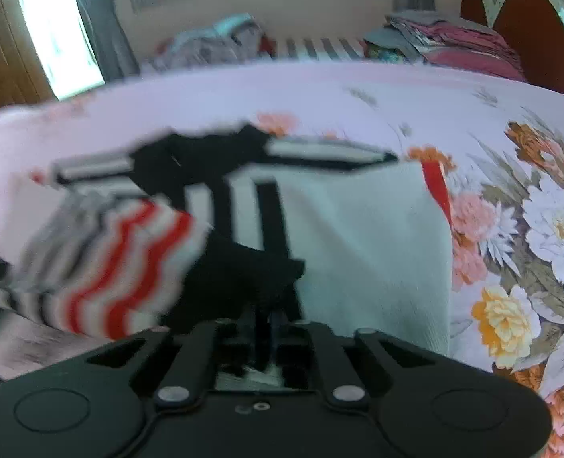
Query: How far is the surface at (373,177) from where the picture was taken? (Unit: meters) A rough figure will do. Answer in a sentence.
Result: The distance from the camera to the surface at (373,177) is 0.24 meters.
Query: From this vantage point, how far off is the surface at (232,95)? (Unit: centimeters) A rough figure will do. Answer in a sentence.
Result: The surface at (232,95) lies at roughly 39 centimeters from the camera.
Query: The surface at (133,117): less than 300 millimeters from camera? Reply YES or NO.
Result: NO
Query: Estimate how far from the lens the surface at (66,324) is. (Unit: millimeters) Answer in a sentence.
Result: The surface at (66,324) sits 167 millimeters from the camera.
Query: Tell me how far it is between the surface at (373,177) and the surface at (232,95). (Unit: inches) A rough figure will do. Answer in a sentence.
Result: The estimated distance from the surface at (232,95) to the surface at (373,177) is 10 inches.
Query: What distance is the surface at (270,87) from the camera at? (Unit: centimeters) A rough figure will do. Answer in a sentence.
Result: The surface at (270,87) has a depth from the camera of 39 centimeters.
